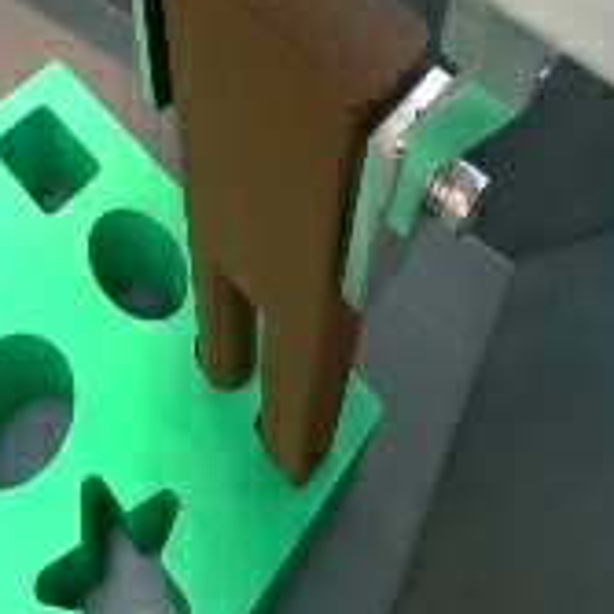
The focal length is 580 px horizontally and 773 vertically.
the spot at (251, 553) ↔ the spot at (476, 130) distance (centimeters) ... 15.6
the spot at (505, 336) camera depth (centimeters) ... 32.0
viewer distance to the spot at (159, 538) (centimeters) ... 25.2
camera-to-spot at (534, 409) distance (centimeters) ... 27.8
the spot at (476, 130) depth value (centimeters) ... 10.2
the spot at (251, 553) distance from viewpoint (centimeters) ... 21.7
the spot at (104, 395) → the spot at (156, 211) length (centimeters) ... 7.6
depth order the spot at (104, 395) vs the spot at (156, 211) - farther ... spot at (156, 211)
